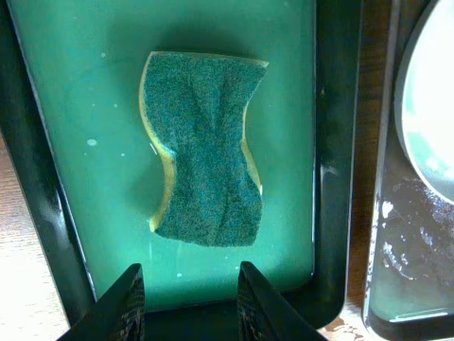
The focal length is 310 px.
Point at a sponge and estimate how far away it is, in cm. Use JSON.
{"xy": [198, 85], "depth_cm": 16.7}
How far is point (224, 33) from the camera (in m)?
0.183
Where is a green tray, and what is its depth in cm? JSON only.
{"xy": [206, 321], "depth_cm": 23.7}
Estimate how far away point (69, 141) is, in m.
0.199
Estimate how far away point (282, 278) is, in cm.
24.4
